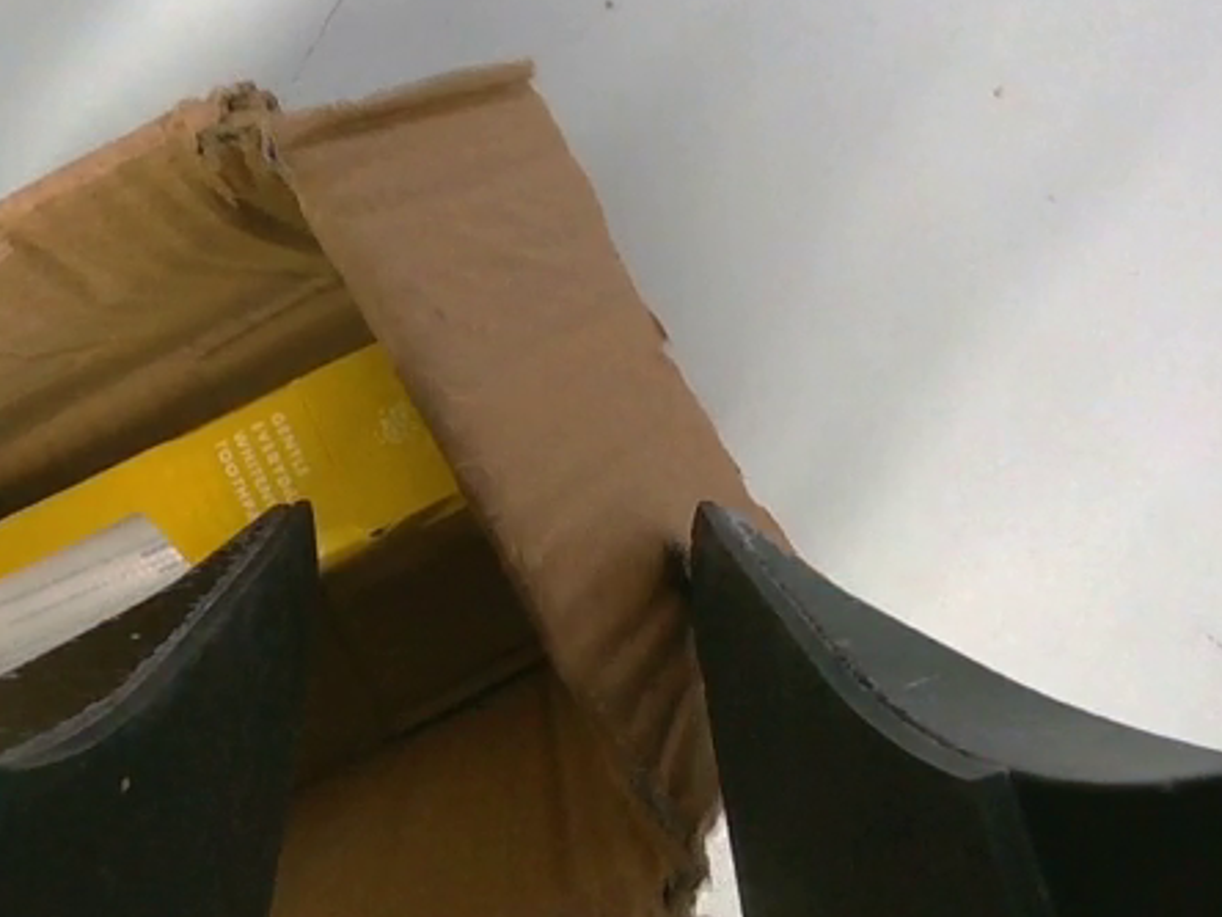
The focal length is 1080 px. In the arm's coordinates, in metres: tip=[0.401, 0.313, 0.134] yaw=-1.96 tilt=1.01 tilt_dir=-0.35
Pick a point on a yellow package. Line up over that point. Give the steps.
Yellow package: pixel (337, 439)
Going straight down, the gripper lands at: (486, 506)
Error right in the picture: about -0.036 m
Error up in the picture: about 0.014 m
Picture right, in the arm's axes = (cos(yaw), sin(yaw)) = (cos(-1.96), sin(-1.96)) = (-0.379, -0.925)
Picture up, in the arm's axes = (-sin(yaw), cos(yaw)) = (0.925, -0.379)
Move = error right * picture right + error up * picture up = -0.036 * (-0.379, -0.925) + 0.014 * (0.925, -0.379) = (0.027, 0.028) m
New position = tip + move = (0.401, 0.313) + (0.027, 0.028) = (0.428, 0.341) m
Distance to move = sqrt(0.027^2 + 0.028^2) = 0.039 m
Lined up before the move (within 0.02 m)? 0.039 >= 0.02, so no
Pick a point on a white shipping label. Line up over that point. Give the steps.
White shipping label: pixel (23, 615)
Going straight down, the gripper lands at: (486, 506)
Error right in the picture: about -0.102 m
Error up in the picture: about -0.022 m
Picture right, in the arm's axes = (cos(yaw), sin(yaw)) = (cos(-1.96), sin(-1.96)) = (-0.379, -0.925)
Picture up, in the arm's axes = (-sin(yaw), cos(yaw)) = (0.925, -0.379)
Move = error right * picture right + error up * picture up = -0.102 * (-0.379, -0.925) + (-0.022) * (0.925, -0.379) = (0.018, 0.103) m
New position = tip + move = (0.401, 0.313) + (0.018, 0.103) = (0.419, 0.416) m
Distance to move = sqrt(0.018^2 + 0.103^2) = 0.105 m
Lined up before the move (within 0.02 m)? 0.105 >= 0.02, so no
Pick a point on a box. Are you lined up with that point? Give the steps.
Box: pixel (488, 877)
Going straight down, the gripper lands at: (486, 506)
Error right in the picture: about 0.000 m
Error up in the picture: about -0.057 m
Picture right, in the arm's axes = (cos(yaw), sin(yaw)) = (cos(-1.96), sin(-1.96)) = (-0.379, -0.925)
Picture up, in the arm's axes = (-sin(yaw), cos(yaw)) = (0.925, -0.379)
Move = error right * picture right + error up * picture up = 0.000 * (-0.379, -0.925) + (-0.057) * (0.925, -0.379) = (-0.053, 0.022) m
New position = tip + move = (0.401, 0.313) + (-0.053, 0.022) = (0.348, 0.335) m
Distance to move = sqrt((-0.053)^2 + 0.022^2) = 0.057 m
Lined up (within 0.02 m)? 0.057 >= 0.02, so no
